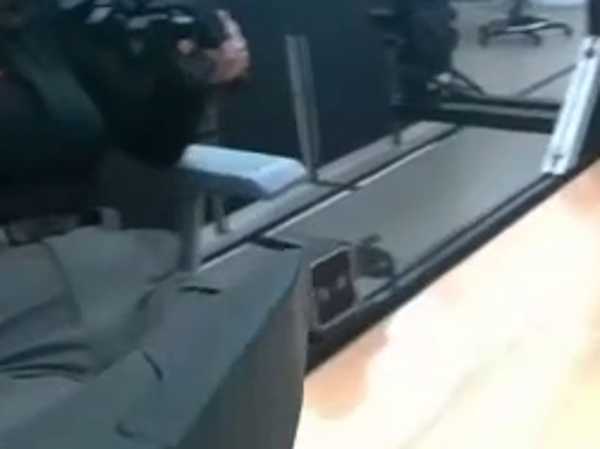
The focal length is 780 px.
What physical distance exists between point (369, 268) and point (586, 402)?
0.575 ft

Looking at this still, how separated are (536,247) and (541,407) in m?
0.199

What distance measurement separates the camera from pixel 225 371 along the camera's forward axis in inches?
2.95

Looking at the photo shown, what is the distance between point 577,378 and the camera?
1.377 feet

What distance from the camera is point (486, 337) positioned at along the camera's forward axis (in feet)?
1.549

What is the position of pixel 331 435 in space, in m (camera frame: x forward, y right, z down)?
(0.410, 0.017, 0.109)

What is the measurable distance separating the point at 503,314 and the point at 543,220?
0.153 meters

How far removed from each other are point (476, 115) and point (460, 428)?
0.568 meters

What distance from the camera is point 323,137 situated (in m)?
3.400

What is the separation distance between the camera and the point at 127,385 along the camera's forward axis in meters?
0.071

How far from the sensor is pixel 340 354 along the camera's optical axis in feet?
1.577

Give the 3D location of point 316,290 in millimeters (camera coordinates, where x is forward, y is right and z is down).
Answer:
(479, 12, 40)

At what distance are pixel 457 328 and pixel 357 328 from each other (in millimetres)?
65

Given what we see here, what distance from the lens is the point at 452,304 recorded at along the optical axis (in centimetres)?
51.6

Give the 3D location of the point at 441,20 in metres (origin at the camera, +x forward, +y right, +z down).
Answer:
(0.892, 0.169, -0.243)

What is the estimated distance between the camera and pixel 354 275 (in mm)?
505

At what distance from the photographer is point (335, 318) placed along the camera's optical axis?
1.615 feet

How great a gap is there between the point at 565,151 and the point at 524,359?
0.331 metres
